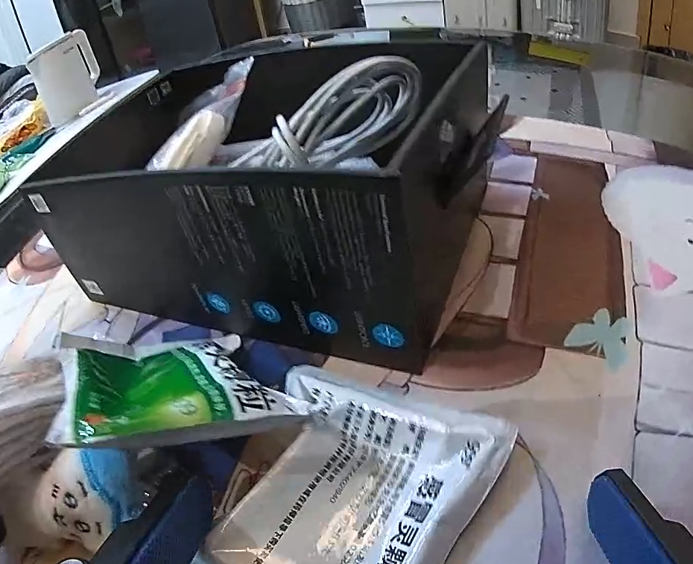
Seen from the camera, point x=689, y=377 lies at a depth of 12 cm.
Going straight from point x=689, y=377 to point x=219, y=517 covers 16 cm.
Point x=242, y=214 sits 12 cm from the camera.
In camera coordinates, point x=64, y=399 has a depth of 11 cm.
